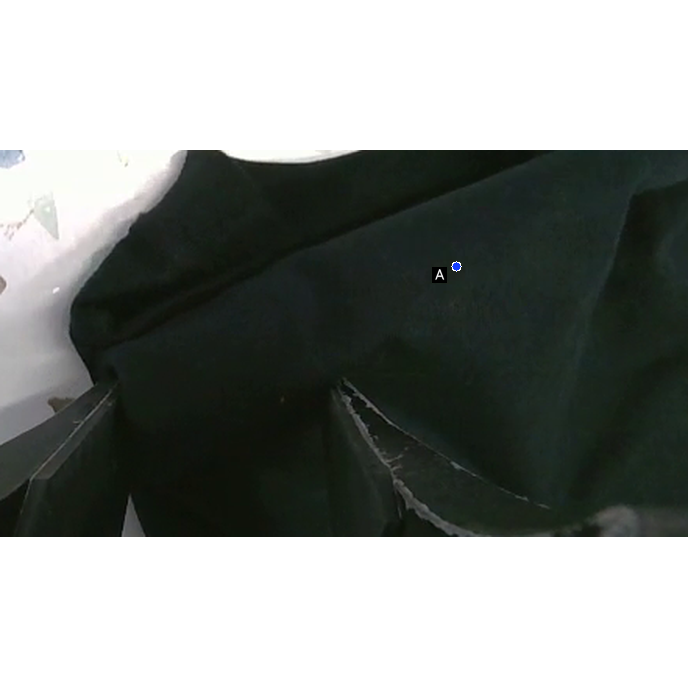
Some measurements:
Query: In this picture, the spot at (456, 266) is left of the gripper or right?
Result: Right.
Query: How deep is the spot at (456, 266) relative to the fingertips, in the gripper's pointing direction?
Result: 0.035 metres.
